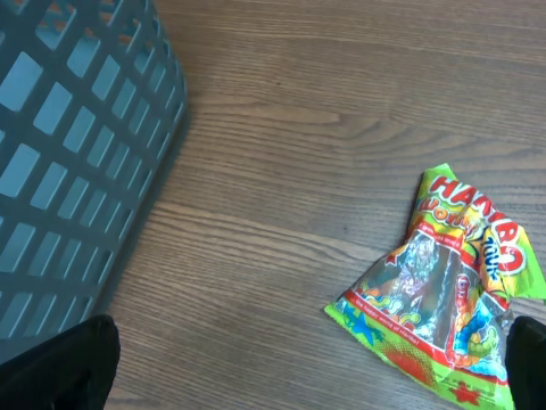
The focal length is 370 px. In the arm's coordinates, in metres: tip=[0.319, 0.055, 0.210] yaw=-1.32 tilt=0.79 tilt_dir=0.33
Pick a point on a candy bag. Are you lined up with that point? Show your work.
Candy bag: at (423, 309)
Where the gripper would land, going straight down: (327, 336)
Gap right in the picture ≈ 0.070 m
Gap up in the picture ≈ 0.019 m
Picture right, in the arm's axes = (cos(yaw), sin(yaw)) = (cos(-1.32), sin(-1.32)) = (0.248, -0.969)
Picture up, in the arm's axes = (-sin(yaw), cos(yaw)) = (0.969, 0.248)
Move = gap right × picture right + gap up × picture up = 0.070 × (0.248, -0.969) + 0.019 × (0.969, 0.248) = (0.036, -0.063) m
Goal = tip + move = (0.319, 0.055) + (0.036, -0.063) = (0.355, -0.008) m
Distance to move = √(0.036² + (-0.063)²) = 0.073 m
Lined up (within 0.02 m)? 0.073 ≥ 0.02, so no
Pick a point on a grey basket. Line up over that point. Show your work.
Grey basket: at (64, 95)
Where the gripper would land, going straight down: (327, 336)
Gap right in the picture ≈ -0.137 m
Gap up in the picture ≈ 0.121 m
Picture right, in the arm's axes = (cos(yaw), sin(yaw)) = (cos(-1.32), sin(-1.32)) = (0.248, -0.969)
Picture up, in the arm's axes = (-sin(yaw), cos(yaw)) = (0.969, 0.248)
Move = gap right × picture right + gap up × picture up = -0.137 × (0.248, -0.969) + 0.121 × (0.969, 0.248) = (0.083, 0.163) m
Goal = tip + move = (0.319, 0.055) + (0.083, 0.163) = (0.402, 0.218) m
Distance to move = √(0.083² + 0.163²) = 0.183 m
Already lined up (within 0.02 m)? 0.183 ≥ 0.02, so no
